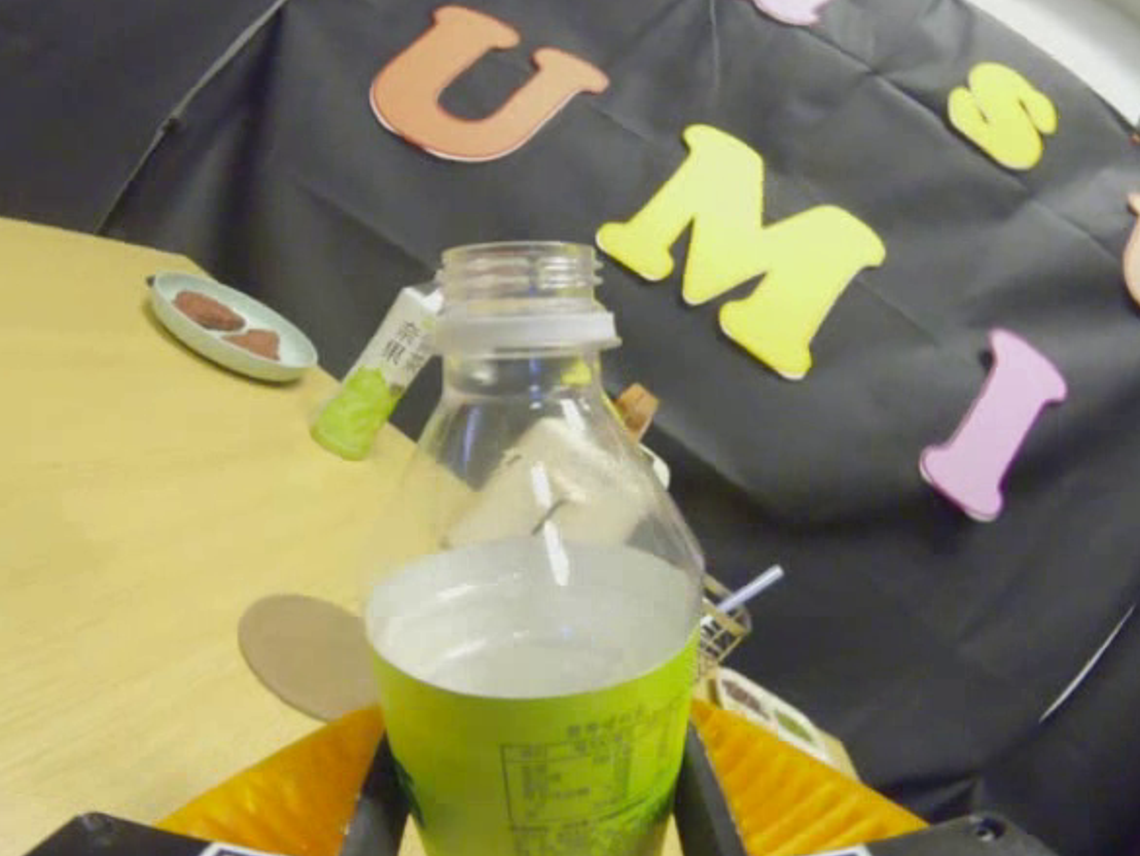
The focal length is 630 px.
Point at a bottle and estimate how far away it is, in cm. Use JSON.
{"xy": [534, 604], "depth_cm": 9.5}
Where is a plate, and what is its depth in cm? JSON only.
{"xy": [170, 283], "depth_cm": 58.6}
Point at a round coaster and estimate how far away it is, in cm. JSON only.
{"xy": [300, 637], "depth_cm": 31.4}
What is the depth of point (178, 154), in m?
0.76
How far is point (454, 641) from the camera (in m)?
0.10
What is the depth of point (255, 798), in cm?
9.1
